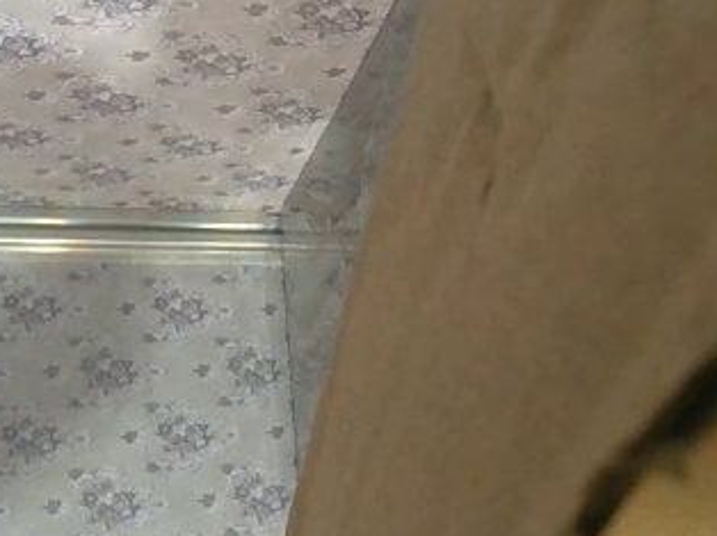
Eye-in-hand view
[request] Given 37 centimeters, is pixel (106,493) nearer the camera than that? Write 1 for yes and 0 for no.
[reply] 0
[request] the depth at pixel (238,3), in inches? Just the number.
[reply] 21.2
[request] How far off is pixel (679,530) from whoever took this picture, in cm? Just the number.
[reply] 16.7
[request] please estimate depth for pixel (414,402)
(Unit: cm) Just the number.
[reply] 6.8
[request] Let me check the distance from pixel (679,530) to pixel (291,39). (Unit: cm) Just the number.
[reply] 46.5
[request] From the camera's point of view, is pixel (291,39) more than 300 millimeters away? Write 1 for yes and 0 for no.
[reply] 1
